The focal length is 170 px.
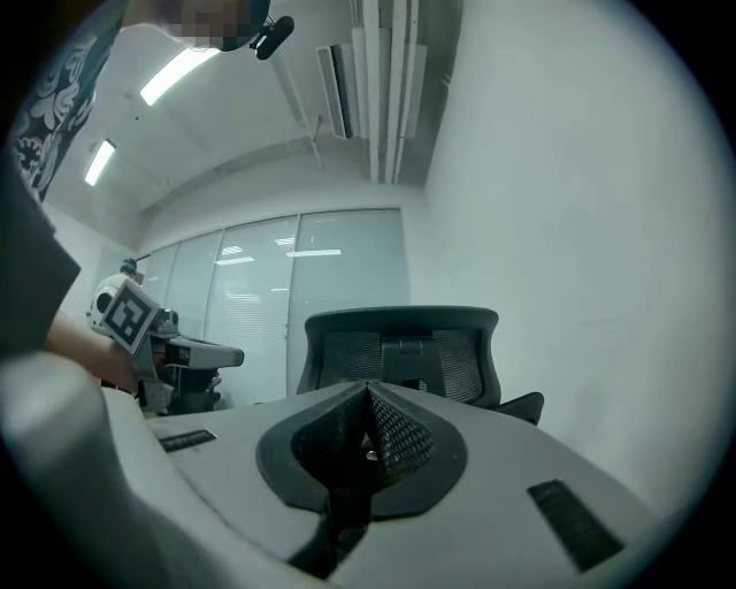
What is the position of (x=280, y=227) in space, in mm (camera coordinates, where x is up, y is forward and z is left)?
(691, 1673, 948)

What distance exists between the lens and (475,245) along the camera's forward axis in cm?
85.2

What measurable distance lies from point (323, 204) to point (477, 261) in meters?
1.58

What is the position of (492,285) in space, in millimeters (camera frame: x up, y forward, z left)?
(29, 717, -580)

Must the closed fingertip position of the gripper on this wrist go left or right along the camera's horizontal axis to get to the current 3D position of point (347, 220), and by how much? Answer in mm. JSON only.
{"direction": "left", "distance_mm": 204}

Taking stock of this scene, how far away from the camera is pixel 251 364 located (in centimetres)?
134.5

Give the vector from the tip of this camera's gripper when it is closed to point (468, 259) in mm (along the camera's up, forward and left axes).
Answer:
(245, 826, -591)

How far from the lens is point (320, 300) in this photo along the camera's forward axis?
146.3 cm

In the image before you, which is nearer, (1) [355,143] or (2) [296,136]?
(2) [296,136]

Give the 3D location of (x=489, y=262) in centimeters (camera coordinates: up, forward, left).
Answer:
(14.1, 73.9, -58.1)

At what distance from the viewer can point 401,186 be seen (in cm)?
172.4

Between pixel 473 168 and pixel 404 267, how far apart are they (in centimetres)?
92.4

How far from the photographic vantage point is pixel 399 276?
1492 millimetres

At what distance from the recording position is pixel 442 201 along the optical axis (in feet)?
4.10

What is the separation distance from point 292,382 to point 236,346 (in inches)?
26.39

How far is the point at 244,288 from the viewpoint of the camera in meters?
1.52

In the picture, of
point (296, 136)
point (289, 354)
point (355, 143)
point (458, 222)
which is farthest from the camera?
point (355, 143)

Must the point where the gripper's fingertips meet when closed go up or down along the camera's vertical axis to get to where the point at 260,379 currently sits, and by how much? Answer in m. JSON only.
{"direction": "down", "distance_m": 0.726}

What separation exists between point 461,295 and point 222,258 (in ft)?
7.78

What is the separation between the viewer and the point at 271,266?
1.56 meters

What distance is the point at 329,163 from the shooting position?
72.50 inches

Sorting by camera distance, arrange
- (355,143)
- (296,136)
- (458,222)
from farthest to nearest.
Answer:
(355,143) > (296,136) > (458,222)

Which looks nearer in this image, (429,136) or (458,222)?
(458,222)

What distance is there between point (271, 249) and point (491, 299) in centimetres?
186.4

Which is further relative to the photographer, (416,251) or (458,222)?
(416,251)

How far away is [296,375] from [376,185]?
6.690ft

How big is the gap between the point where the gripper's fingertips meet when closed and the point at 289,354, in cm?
150.4
